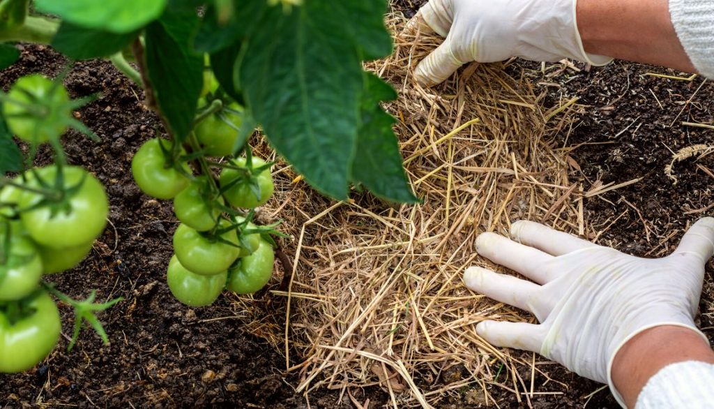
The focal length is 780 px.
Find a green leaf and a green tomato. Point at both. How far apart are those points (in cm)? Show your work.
Green leaf: pixel (176, 68), depth ≈ 50.5 cm
Green tomato: pixel (66, 211), depth ≈ 47.1 cm
Difference in the image plane ≈ 11.0 cm
Depth difference = 50.5 - 47.1 = 3.4 cm
Distance = sqrt(difference in the image plane^2 + depth difference^2) = sqrt(11.0^2 + 3.4^2) = 11.5 cm
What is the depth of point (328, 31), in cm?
40.8
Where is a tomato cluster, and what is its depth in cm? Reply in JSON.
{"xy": [210, 206], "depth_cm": 61.7}
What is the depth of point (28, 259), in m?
0.489
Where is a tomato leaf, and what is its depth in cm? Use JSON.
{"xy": [379, 146], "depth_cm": 50.7}
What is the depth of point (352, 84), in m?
0.407
